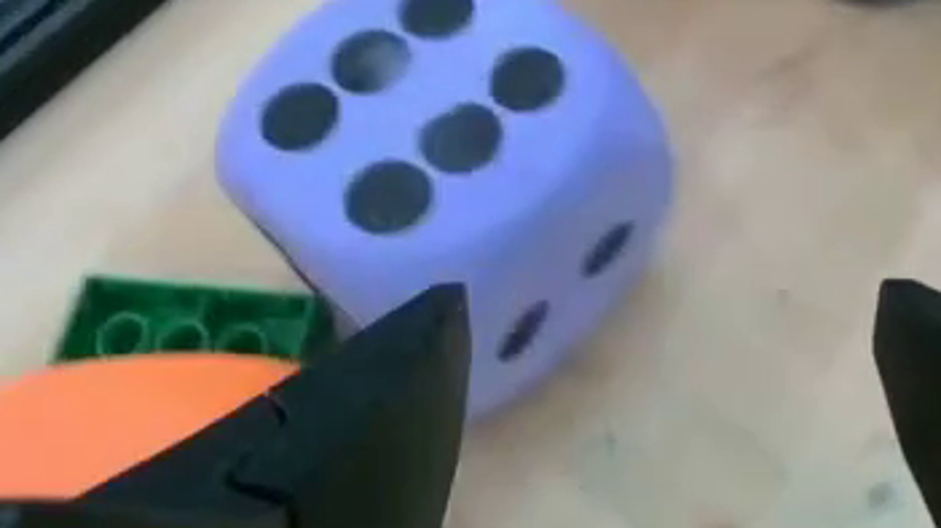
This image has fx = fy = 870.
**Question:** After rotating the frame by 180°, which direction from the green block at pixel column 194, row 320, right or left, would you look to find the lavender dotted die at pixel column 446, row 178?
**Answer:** Left

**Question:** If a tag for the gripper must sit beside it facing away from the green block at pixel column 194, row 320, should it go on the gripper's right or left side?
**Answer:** Right

